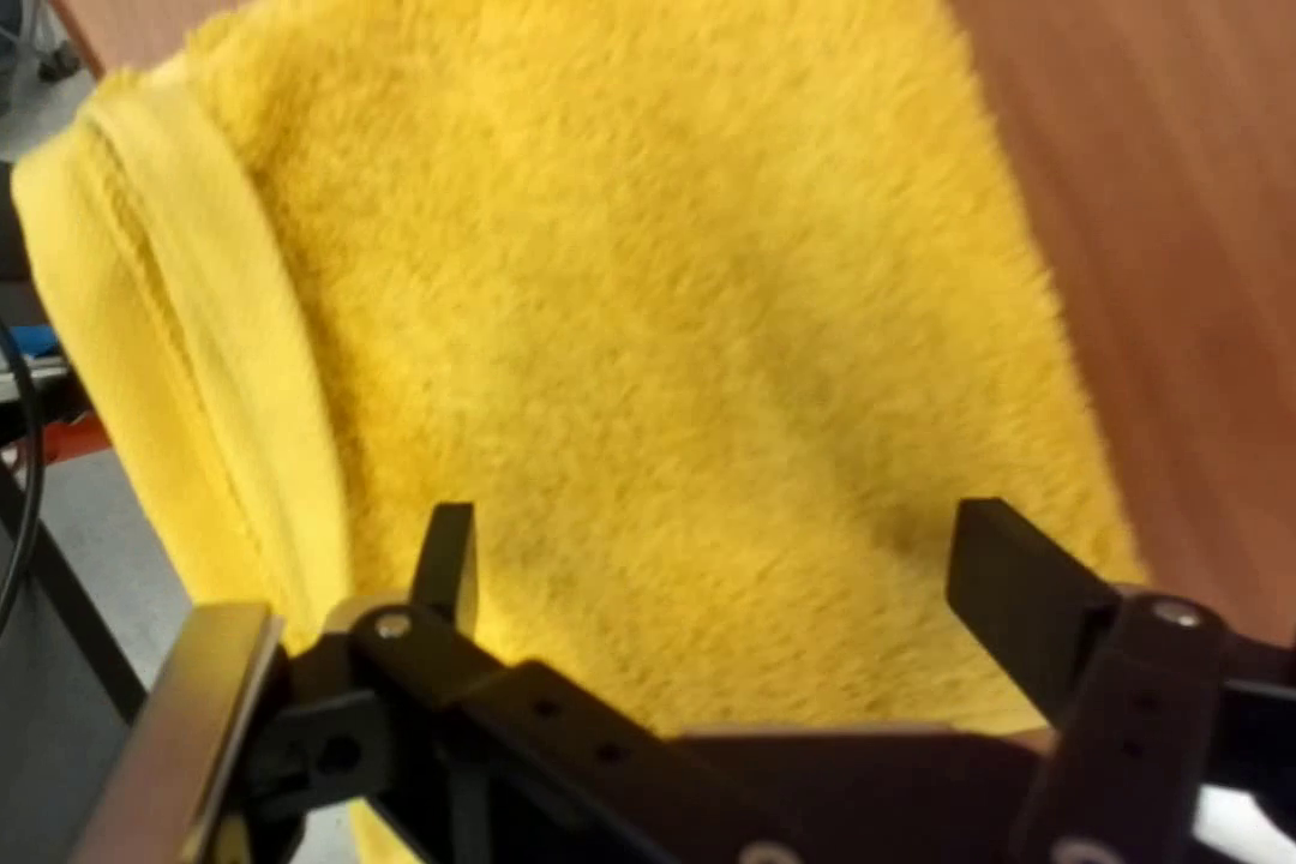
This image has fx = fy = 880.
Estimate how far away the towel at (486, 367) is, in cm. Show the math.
Actual size ~ 19.4 cm
Edges: (77, 367), (1075, 367)
Size in pixels = 1075 - 77 = 998 px
Distance = focal length * actual size / size in pixels = 880 * 19.4 / 998 = 17.1 cm
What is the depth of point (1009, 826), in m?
0.082
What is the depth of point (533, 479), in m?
0.182
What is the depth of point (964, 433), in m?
0.176
